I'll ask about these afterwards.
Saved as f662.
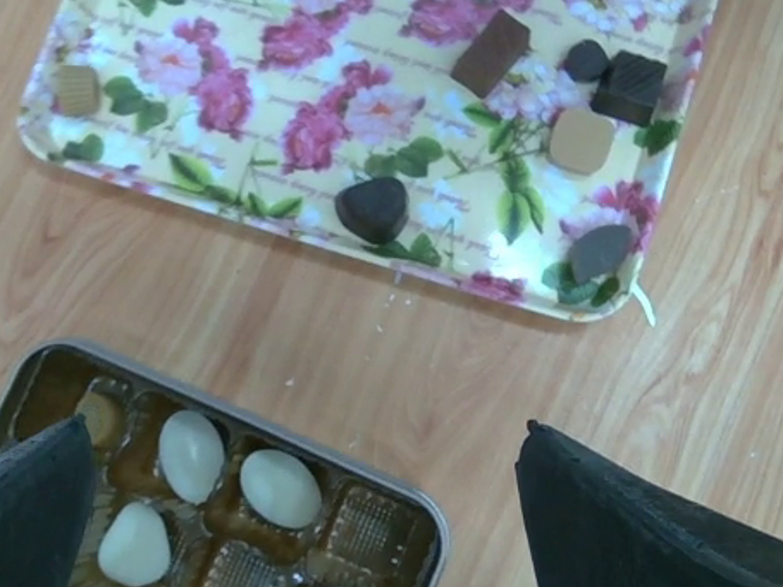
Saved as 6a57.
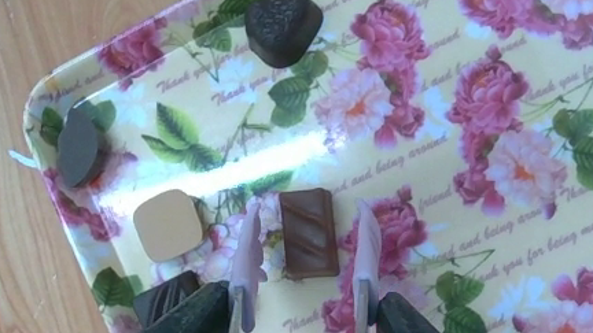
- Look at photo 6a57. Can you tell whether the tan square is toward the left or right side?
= left
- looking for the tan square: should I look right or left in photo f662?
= right
